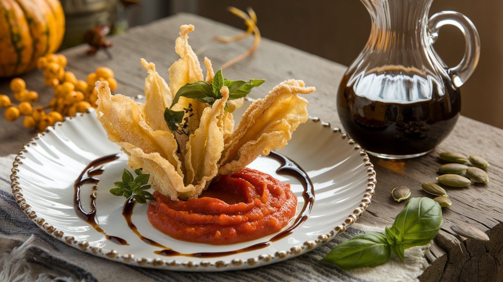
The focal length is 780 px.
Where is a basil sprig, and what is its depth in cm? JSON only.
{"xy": [393, 238], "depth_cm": 52.0}
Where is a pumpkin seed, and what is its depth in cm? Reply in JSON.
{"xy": [454, 180], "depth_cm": 60.7}
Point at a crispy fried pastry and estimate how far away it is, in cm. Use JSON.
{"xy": [201, 125], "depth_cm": 55.1}
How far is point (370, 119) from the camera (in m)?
0.620
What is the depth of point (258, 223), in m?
0.521
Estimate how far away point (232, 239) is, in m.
0.514
